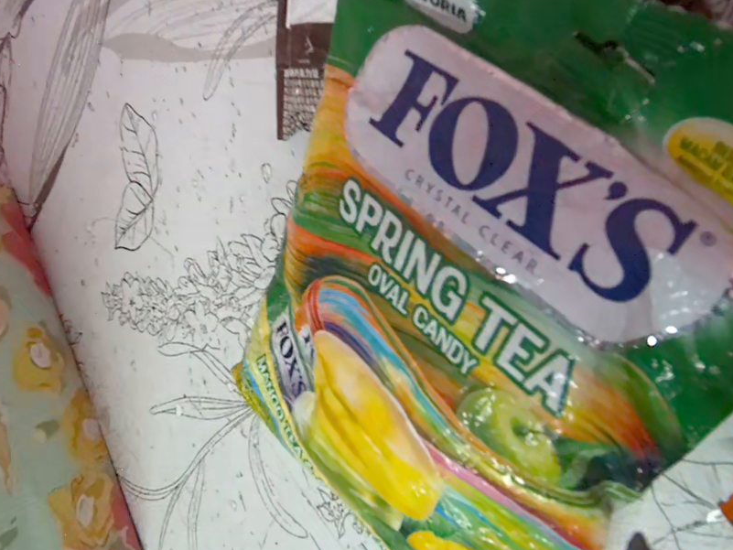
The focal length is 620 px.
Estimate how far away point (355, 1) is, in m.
0.166
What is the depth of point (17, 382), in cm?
29.7
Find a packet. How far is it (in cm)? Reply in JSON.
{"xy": [601, 206], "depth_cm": 12.0}
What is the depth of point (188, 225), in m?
0.262
